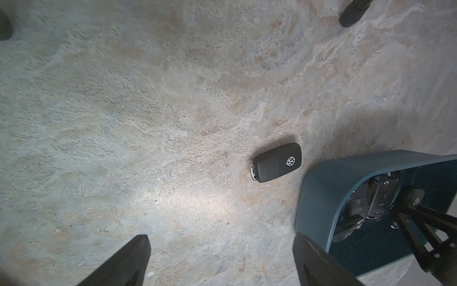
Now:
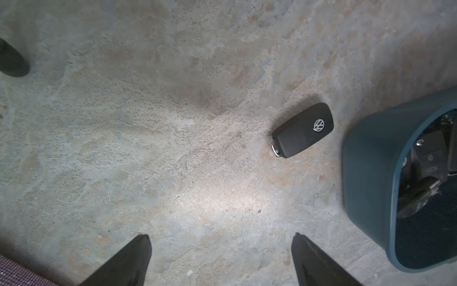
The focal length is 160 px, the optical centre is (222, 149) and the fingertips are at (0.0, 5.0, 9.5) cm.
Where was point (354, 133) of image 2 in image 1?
[314, 171]
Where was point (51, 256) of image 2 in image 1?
out of view
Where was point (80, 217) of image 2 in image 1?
[38, 207]
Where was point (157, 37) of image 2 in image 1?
[170, 47]
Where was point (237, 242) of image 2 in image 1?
[203, 248]
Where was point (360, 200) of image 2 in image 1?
[308, 225]
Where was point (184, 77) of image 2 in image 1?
[188, 91]
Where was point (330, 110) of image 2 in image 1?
[300, 150]
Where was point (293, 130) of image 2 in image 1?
[271, 161]
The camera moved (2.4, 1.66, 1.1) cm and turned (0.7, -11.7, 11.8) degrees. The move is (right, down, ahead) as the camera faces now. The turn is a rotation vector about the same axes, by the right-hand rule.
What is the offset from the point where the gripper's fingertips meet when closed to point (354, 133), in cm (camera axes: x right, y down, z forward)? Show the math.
Match in image 1: (314, 171)
Lens distortion: small, but non-square pixels can throw off triangulation
Depth by eye: about 17.6 cm
Right of the camera = (x - centre x) * depth / focal length = (354 - 222) * 17.6 / 160 = 14.5 cm
Down from the camera = (y - centre y) * depth / focal length = (133 - 149) * 17.6 / 160 = -1.8 cm
From the fingertips = (right, down, depth) - fingertips = (14.5, -1.8, 17.6) - (0.0, 5.0, 9.5) = (14.5, -6.8, 8.1) cm
Between the fingers? no
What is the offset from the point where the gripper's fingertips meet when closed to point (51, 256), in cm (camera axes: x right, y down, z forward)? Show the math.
Match in image 1: out of view, so can't triangulate
Depth by eye: about 17.1 cm
Right of the camera: about -18.4 cm
Down from the camera: about 10.7 cm
From the fingertips = (right, down, depth) - fingertips = (-18.4, 10.7, 17.1) - (0.0, 5.0, 9.5) = (-18.4, 5.7, 7.6) cm
Between the fingers? no
